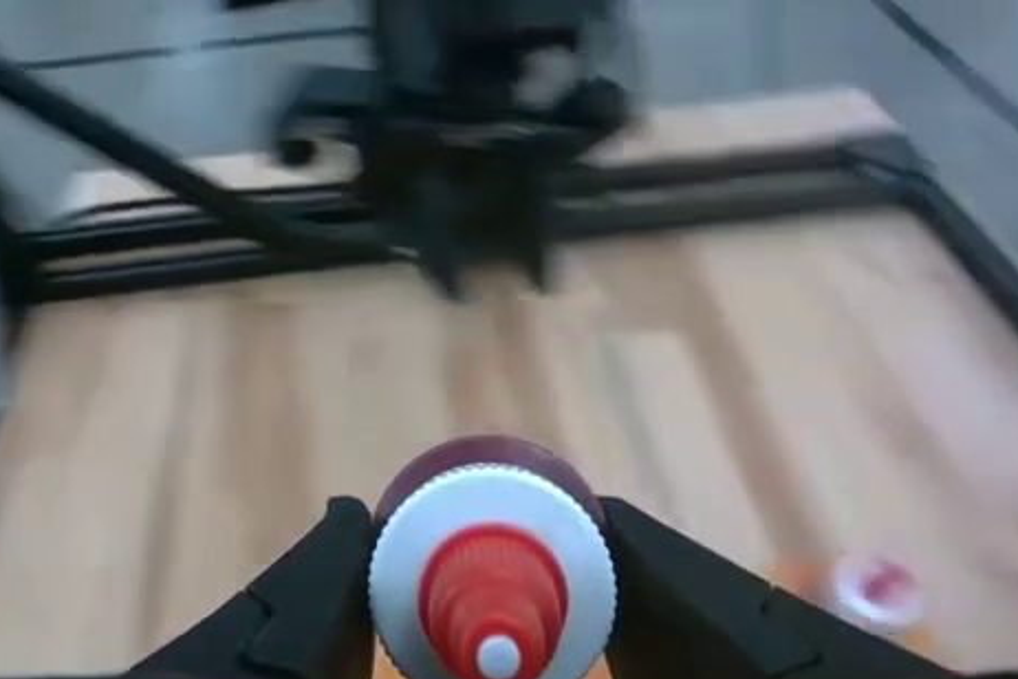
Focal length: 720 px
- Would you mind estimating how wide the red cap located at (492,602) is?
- 1.6 centimetres
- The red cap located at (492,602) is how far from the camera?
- 7.2 centimetres
